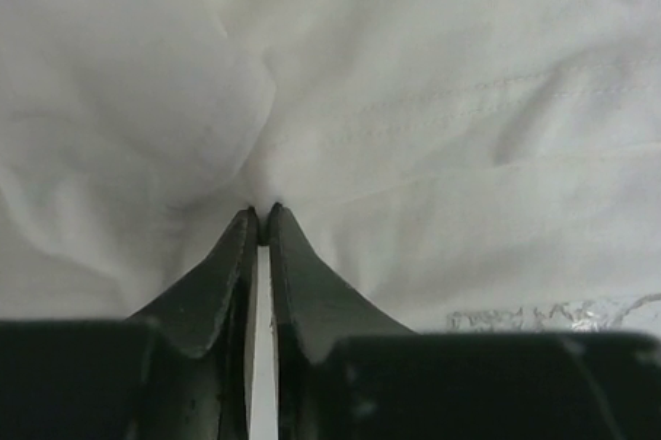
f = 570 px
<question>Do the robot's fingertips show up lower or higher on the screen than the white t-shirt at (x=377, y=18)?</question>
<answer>Lower.</answer>
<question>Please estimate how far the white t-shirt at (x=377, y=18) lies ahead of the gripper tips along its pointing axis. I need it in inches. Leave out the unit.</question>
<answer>1.4</answer>
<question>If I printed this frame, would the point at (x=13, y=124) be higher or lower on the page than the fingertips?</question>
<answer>Higher.</answer>
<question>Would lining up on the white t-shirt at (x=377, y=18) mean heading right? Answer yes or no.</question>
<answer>Yes.</answer>
